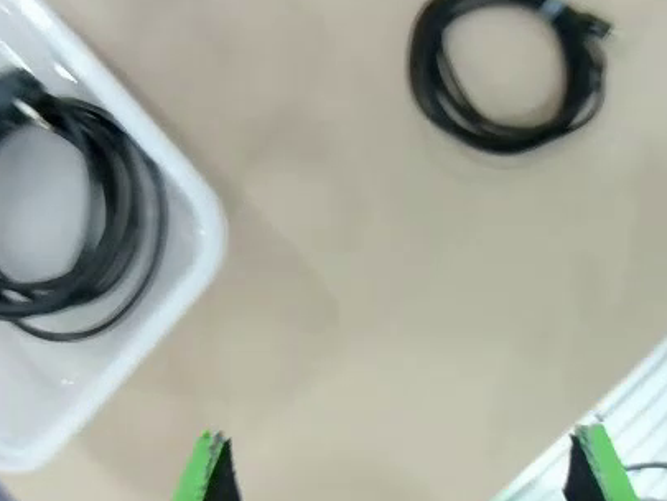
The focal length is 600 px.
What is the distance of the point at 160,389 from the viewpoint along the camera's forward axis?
1.349ft

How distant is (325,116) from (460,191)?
0.106m

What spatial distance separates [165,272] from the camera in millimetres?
396

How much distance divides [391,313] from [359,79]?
0.535ft

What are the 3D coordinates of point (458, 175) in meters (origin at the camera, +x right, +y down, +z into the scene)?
(0.086, -0.052, 0.405)

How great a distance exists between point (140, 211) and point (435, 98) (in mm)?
210

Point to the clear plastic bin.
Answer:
(190,238)

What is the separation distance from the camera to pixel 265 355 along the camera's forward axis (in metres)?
0.411

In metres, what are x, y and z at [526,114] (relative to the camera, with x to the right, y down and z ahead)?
(0.135, -0.098, 0.403)

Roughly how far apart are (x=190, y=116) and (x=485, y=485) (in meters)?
0.345

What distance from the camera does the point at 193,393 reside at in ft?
1.349

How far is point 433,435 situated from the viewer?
0.416 m

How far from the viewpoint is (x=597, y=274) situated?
16.16 inches

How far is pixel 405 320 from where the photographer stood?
1.347 feet

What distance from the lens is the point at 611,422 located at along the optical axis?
0.569m
